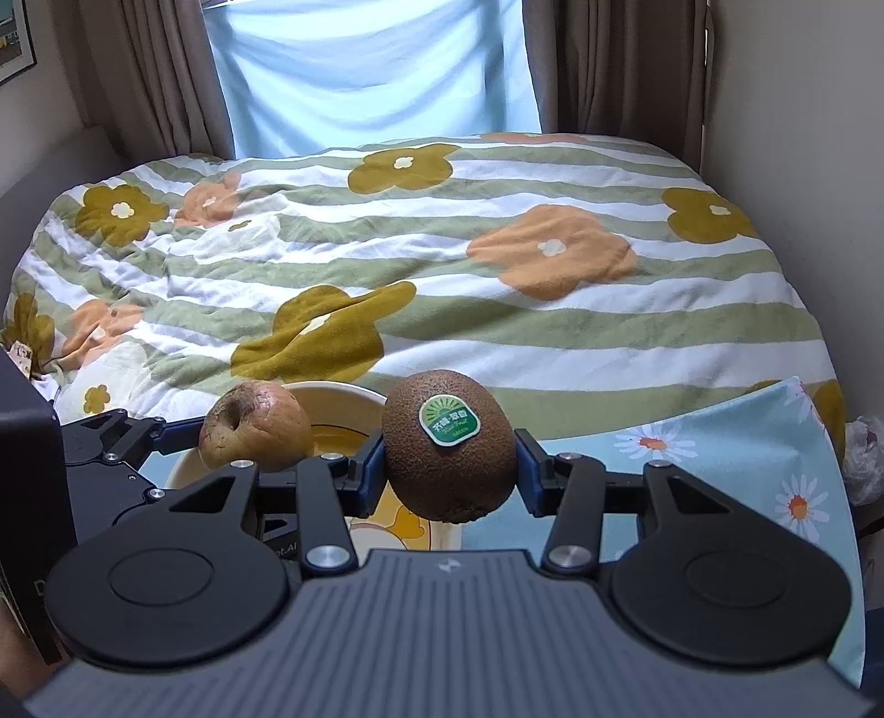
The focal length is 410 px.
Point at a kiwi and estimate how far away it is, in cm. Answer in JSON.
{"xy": [458, 482], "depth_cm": 11.6}
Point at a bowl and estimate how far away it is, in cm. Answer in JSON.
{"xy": [345, 412], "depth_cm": 26.7}
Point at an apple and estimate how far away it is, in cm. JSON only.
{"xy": [256, 422], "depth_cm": 20.4}
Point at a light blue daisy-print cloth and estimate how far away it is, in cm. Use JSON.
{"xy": [762, 447], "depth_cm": 23.0}
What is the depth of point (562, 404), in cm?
48.6
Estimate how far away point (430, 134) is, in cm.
132.1
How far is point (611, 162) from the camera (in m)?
0.907
